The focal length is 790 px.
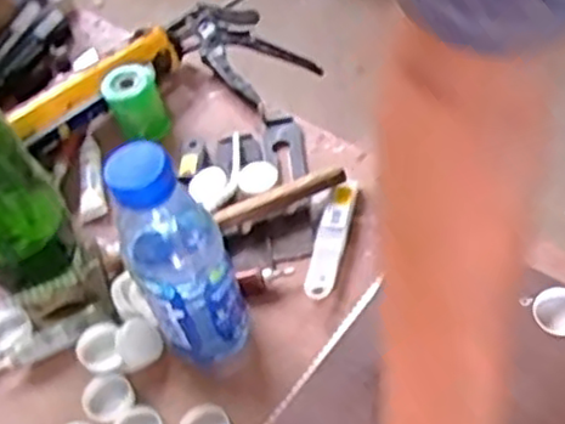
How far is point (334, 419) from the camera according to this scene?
0.494 m

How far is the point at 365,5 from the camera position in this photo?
7.215ft

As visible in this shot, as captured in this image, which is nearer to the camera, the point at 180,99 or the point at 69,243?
the point at 69,243

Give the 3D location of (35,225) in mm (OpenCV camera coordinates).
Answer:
(-200, 11, 682)

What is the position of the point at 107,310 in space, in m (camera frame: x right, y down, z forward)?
(-0.143, 0.082, 0.681)

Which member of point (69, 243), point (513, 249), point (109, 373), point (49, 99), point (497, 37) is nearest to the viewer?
point (497, 37)

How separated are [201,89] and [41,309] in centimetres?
28.6

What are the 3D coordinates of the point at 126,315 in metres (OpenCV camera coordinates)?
(-0.122, 0.083, 0.654)

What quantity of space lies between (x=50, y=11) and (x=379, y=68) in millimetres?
1145

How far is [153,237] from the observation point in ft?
1.871

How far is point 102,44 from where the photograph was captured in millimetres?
914

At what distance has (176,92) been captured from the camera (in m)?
0.849

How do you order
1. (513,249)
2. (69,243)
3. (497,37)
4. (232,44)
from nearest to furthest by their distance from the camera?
(497,37), (513,249), (69,243), (232,44)

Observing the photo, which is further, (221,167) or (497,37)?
(221,167)

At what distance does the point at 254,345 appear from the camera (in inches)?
25.88

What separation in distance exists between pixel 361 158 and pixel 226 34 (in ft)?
0.762

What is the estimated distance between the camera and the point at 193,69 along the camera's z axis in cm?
87.4

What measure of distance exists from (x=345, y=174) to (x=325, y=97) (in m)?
1.257

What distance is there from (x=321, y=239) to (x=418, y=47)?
4.606ft

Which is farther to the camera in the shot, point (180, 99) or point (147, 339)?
point (180, 99)

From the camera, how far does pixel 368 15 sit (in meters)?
2.179

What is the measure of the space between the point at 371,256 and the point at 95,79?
32.6 cm

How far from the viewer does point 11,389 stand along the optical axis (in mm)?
662
